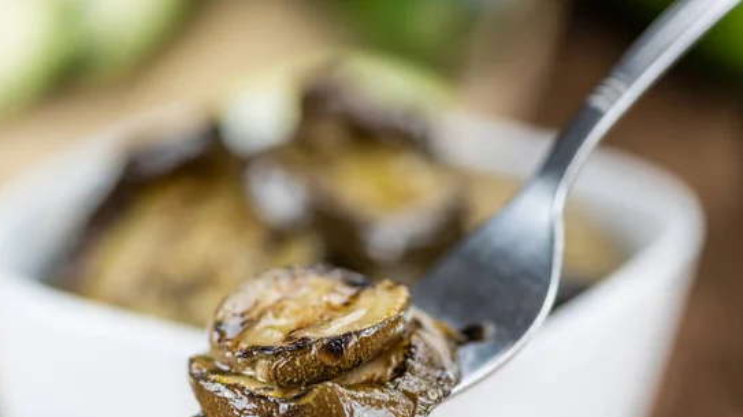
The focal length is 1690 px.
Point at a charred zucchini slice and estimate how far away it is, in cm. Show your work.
Position in the image: (341, 397)
Edge pixels: (204, 413), (456, 375)
Size in the image = √((456 − 204)² + (413 − 375)²) = 255 px
Real size ≈ 3.7 cm
Distance from the camera = focal length × real size / size in the image = 1690 × 3.7 / 255 = 24.5 cm
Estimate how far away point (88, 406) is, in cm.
31.3
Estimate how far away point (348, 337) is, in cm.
24.1
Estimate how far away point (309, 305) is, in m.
0.26
